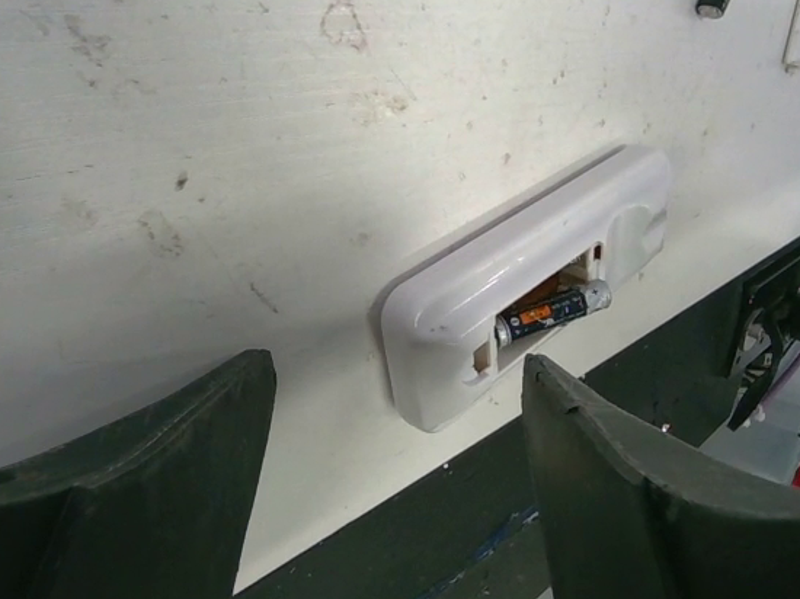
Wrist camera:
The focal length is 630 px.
Tell me whether the battery at (585, 298) is left or right of the end effector. Return JSON.
Answer: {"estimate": "right"}
what depth is the battery at (585, 298) at
In cm, please. A rough figure will do. Return JSON.
Answer: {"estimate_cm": 20}
